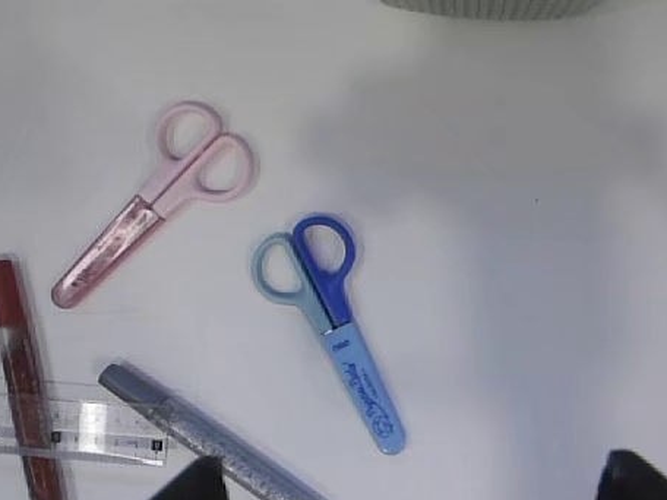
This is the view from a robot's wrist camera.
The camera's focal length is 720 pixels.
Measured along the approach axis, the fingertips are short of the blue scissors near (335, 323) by 9 in.
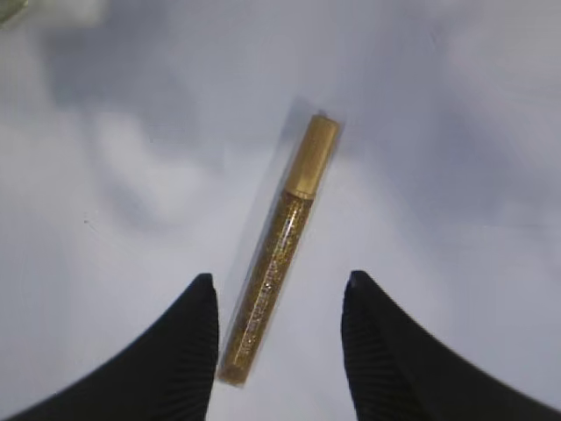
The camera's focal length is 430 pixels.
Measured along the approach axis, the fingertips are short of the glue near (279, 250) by 2 in.
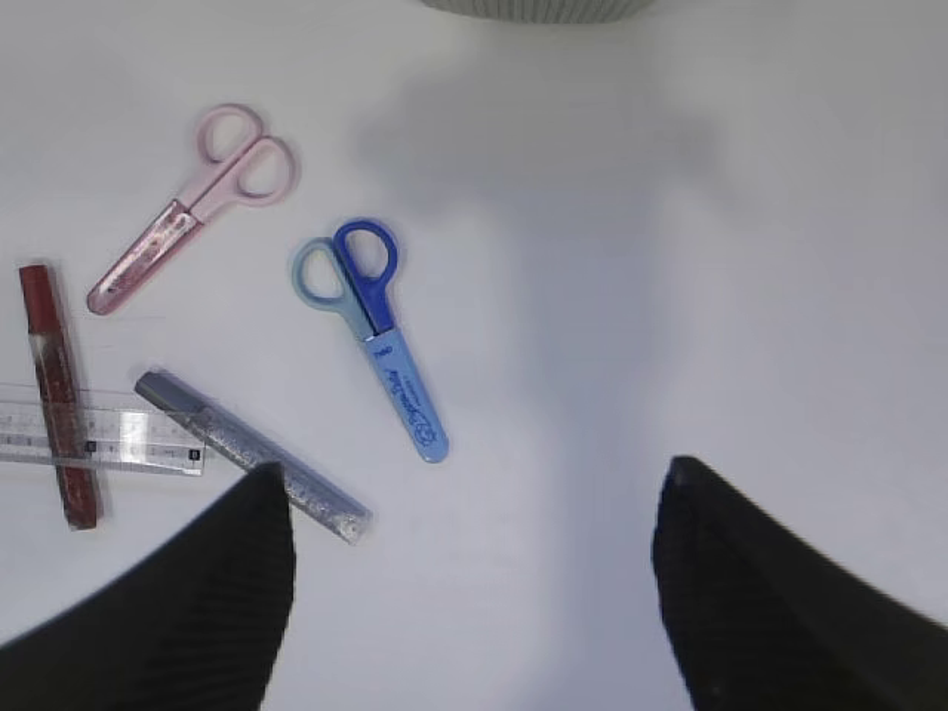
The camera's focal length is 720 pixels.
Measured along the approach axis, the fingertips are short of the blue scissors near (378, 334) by 9 in.
